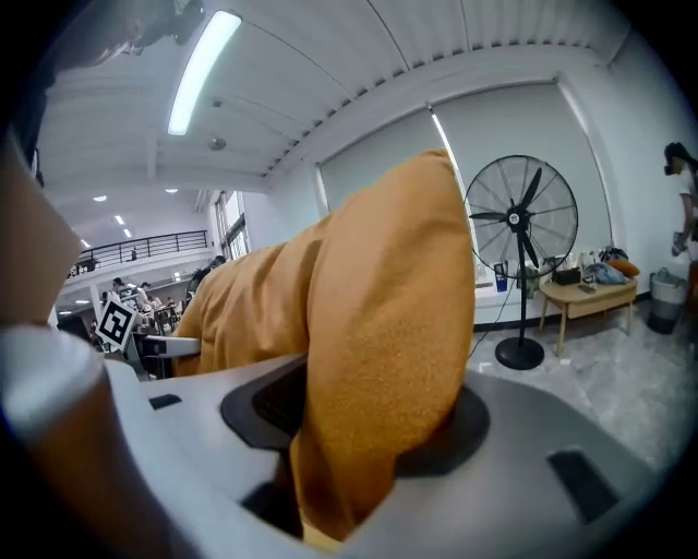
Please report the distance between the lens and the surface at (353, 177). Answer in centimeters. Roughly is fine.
Maybe 201 cm.
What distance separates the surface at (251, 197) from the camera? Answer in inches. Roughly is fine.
Estimated at 121 in.
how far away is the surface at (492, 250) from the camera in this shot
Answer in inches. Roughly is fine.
I'd estimate 38 in.
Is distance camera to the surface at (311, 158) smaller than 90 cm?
No.
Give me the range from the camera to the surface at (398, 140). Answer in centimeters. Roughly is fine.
About 160 cm from the camera.
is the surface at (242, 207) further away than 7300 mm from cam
No.
